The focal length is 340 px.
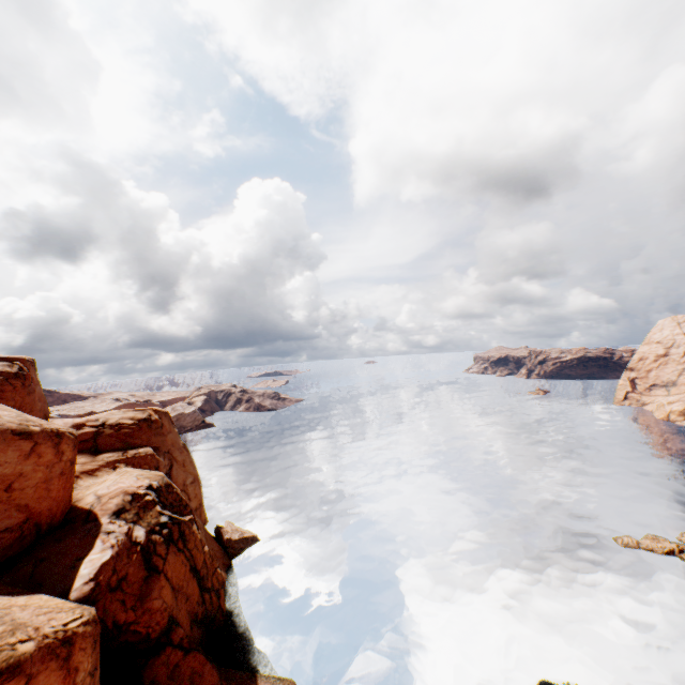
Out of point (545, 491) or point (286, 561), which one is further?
point (545, 491)

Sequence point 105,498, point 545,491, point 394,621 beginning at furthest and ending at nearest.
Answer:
point 545,491 > point 394,621 > point 105,498

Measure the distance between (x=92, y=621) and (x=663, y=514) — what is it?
65.6 metres

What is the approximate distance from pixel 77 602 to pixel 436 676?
26821 mm

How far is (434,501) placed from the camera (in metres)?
56.2

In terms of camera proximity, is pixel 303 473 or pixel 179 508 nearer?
pixel 179 508

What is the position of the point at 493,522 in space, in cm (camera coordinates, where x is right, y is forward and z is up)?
(2149, 4859, -2559)

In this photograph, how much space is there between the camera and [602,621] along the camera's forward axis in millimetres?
31328

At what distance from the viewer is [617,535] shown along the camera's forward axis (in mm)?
43625

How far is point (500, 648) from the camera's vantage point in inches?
1160

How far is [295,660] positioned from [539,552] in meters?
30.4

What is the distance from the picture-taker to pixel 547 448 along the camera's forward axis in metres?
76.2

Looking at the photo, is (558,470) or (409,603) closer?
(409,603)

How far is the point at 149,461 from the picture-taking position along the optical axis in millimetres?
43500

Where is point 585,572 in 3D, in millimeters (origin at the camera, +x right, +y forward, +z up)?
(26771, 37656, -25241)

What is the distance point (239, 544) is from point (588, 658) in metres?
38.5

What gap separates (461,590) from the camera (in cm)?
3634

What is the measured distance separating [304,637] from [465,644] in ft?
47.5

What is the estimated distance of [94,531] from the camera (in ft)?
84.3

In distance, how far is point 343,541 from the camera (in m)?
47.0

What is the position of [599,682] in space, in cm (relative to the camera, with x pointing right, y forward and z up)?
(1956, 2603, -2583)

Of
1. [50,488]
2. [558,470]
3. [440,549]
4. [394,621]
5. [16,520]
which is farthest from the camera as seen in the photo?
[558,470]

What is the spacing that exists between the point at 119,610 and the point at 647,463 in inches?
3282
